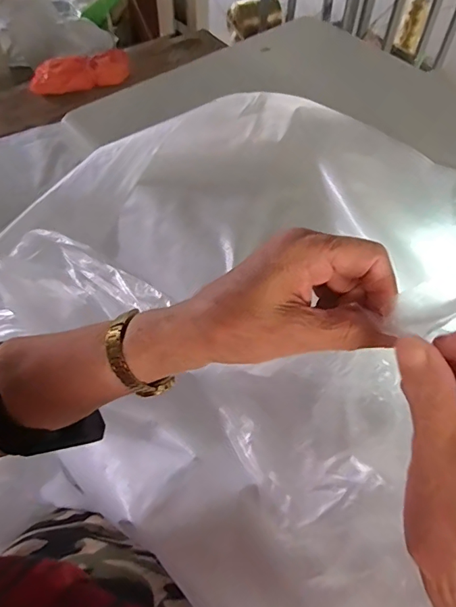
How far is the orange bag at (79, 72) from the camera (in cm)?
118.2
